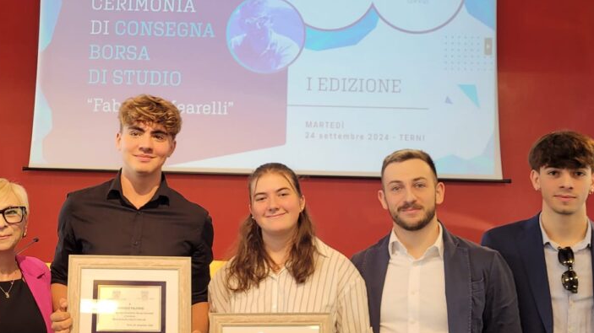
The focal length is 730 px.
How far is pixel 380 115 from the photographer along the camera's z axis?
5.40 meters

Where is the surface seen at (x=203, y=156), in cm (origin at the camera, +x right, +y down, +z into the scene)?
(-69, -7, 528)

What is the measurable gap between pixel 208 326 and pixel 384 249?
681 millimetres

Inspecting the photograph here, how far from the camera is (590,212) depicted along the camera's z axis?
578 centimetres

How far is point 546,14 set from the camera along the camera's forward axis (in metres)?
5.79

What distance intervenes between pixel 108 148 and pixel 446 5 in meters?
2.72

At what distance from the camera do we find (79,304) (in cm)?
233

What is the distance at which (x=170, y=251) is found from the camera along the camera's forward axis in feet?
8.20

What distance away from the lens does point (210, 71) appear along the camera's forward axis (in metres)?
5.34

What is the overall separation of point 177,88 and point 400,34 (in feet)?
5.55

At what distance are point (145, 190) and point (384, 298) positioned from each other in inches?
36.4

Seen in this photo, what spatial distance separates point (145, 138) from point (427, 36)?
3438mm

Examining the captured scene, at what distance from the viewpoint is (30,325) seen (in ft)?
7.73

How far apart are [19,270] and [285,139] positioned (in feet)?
9.94

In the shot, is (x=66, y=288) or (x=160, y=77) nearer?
(x=66, y=288)

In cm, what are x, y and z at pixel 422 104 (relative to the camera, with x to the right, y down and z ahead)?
(91, -45, 544)

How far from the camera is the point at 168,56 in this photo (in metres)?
5.29

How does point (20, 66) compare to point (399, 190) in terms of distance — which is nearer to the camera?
point (399, 190)

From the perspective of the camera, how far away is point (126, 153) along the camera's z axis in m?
2.56

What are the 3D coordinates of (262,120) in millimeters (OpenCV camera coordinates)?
(-257, -334, 5330)

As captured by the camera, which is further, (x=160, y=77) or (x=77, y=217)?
(x=160, y=77)
